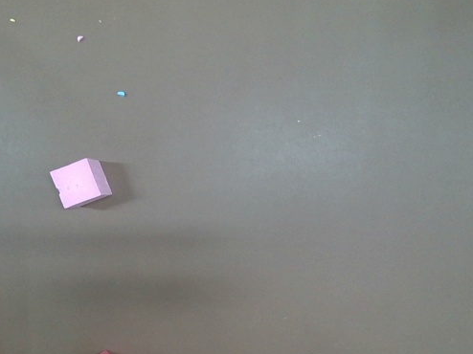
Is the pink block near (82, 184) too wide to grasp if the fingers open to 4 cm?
yes

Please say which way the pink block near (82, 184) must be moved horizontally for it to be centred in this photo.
right

